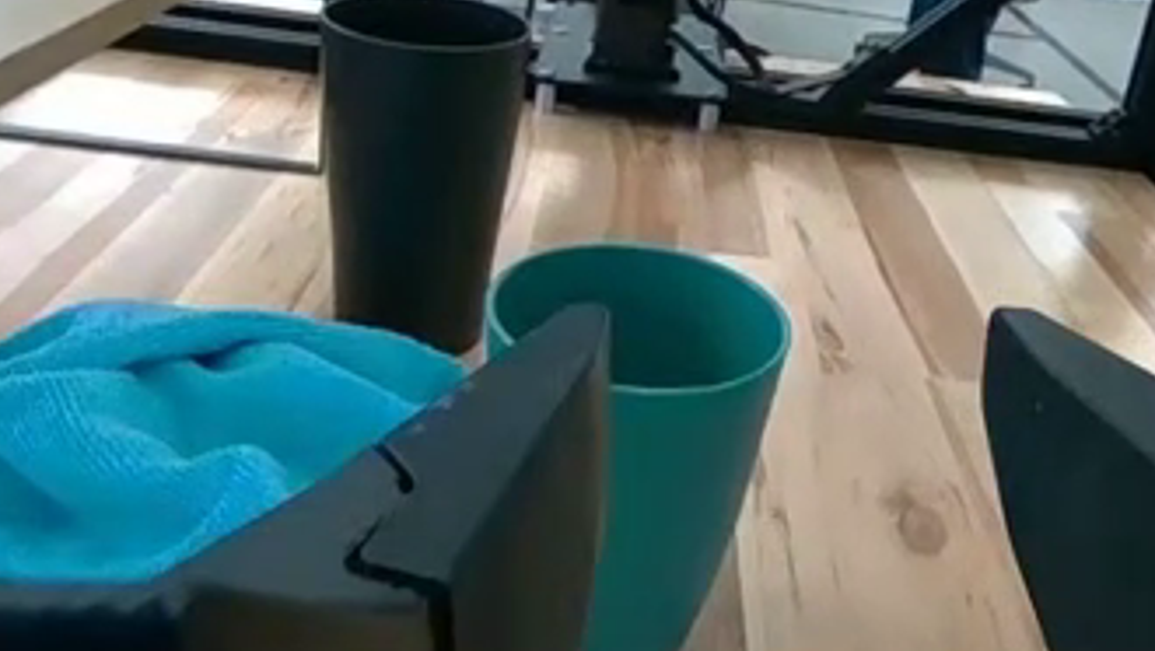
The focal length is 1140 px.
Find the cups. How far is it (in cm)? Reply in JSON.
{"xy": [642, 442], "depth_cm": 26.7}
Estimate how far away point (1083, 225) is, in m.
0.679
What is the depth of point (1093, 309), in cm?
57.5
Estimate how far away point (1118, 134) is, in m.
0.795
